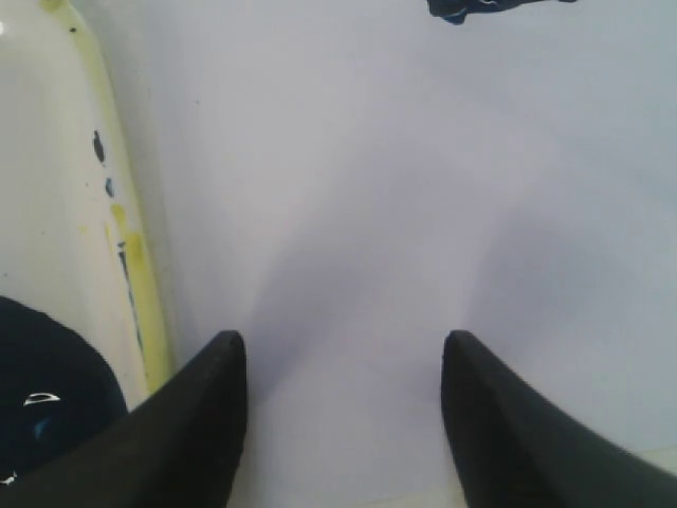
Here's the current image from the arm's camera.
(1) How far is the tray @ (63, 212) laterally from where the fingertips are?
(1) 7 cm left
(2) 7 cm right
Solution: 1
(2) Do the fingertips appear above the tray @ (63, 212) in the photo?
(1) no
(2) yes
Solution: 1
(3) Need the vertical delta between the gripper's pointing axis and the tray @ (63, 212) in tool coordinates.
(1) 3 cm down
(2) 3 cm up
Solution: 2
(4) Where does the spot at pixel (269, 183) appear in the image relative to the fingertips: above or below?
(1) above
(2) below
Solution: 1
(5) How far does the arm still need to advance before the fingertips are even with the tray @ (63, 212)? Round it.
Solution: 3 cm
